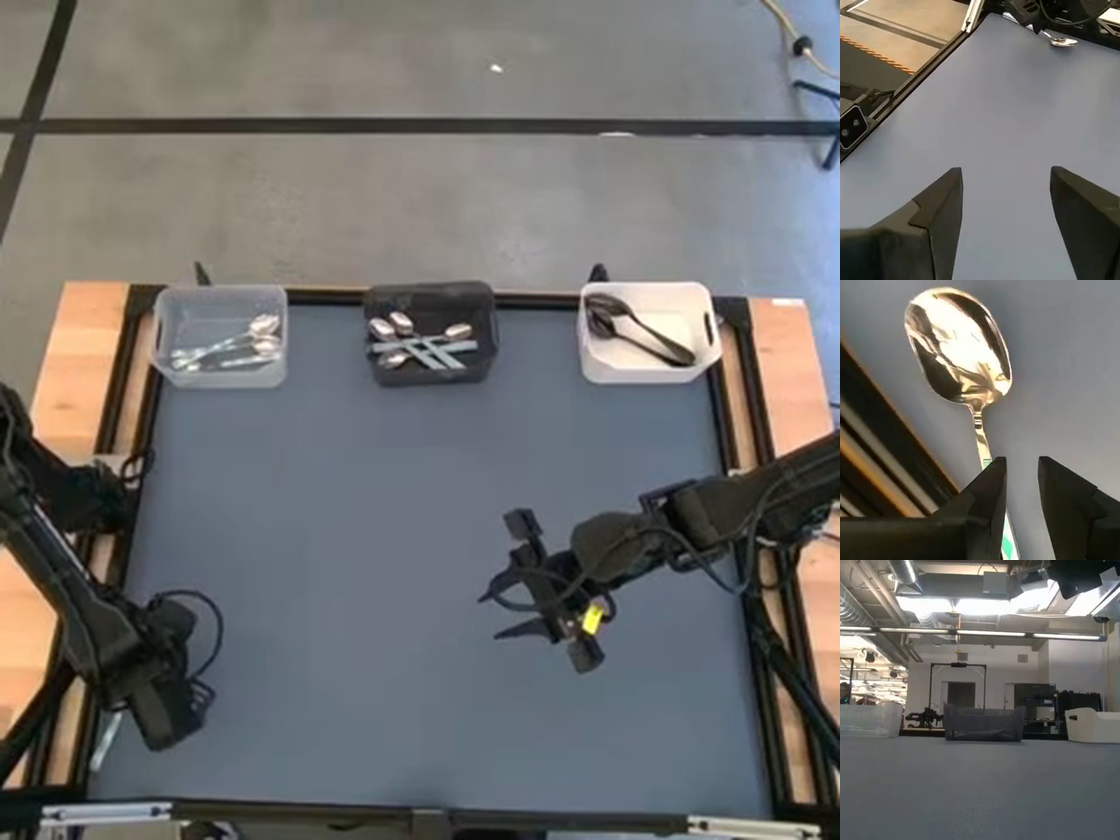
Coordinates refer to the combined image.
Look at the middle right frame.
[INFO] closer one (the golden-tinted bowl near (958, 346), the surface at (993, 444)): The golden-tinted bowl near (958, 346).
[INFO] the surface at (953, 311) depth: 8.7 centimetres.
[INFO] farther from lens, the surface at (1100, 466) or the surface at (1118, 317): The surface at (1100, 466).
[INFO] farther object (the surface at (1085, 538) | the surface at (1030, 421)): The surface at (1030, 421).
